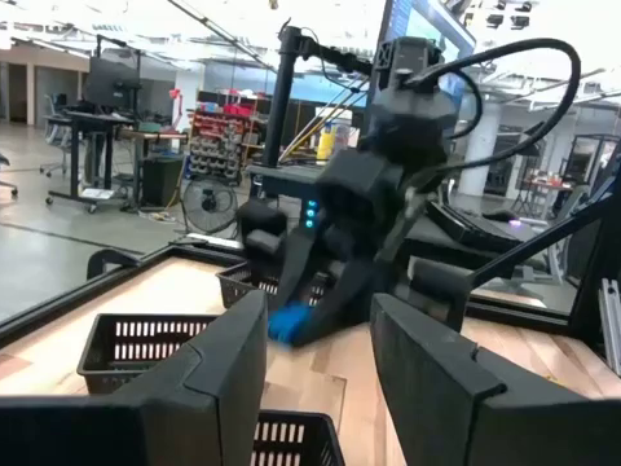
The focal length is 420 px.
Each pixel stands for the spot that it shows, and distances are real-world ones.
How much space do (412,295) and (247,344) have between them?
23.3cm

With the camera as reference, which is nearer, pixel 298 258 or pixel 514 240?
pixel 298 258

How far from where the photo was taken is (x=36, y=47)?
15.518 ft

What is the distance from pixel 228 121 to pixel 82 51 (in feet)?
7.111

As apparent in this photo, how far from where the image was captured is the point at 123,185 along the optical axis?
4.224 meters

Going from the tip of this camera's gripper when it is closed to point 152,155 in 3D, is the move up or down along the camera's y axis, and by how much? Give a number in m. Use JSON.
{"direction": "up", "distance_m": 0.782}

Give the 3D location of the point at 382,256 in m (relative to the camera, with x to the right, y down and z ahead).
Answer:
(0.051, 0.017, 0.304)

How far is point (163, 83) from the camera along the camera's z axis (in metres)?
4.604

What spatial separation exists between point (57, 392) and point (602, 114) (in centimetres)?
493.5

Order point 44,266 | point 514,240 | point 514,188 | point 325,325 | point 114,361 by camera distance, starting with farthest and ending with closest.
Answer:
point 514,188, point 44,266, point 514,240, point 114,361, point 325,325

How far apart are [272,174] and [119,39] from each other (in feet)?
14.738

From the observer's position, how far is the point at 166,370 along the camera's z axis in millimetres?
63

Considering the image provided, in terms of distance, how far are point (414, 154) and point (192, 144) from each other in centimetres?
420.5

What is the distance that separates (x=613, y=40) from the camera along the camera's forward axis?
406.2 cm

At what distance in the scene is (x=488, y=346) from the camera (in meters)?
0.661

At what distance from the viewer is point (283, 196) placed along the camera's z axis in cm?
130.6

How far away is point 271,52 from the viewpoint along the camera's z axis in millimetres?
4743

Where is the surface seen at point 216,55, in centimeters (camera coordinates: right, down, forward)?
(-108.3, -204.4, 476.2)

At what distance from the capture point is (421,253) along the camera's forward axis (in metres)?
1.049

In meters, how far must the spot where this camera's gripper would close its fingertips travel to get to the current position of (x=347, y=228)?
0.205

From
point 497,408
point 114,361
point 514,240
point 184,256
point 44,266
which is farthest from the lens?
point 44,266

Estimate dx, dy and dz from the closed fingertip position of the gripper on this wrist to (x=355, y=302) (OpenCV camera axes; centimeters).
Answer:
(2.7, 2.7, 17.6)

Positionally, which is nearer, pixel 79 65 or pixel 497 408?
pixel 497 408

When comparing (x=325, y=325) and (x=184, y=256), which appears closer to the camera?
(x=325, y=325)

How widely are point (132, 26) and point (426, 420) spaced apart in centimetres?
558.4

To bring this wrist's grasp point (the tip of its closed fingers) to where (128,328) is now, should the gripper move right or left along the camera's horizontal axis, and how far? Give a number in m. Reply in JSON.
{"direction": "left", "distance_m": 0.197}

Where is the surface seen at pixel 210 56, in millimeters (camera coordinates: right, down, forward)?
(-1160, -2034, 4767)
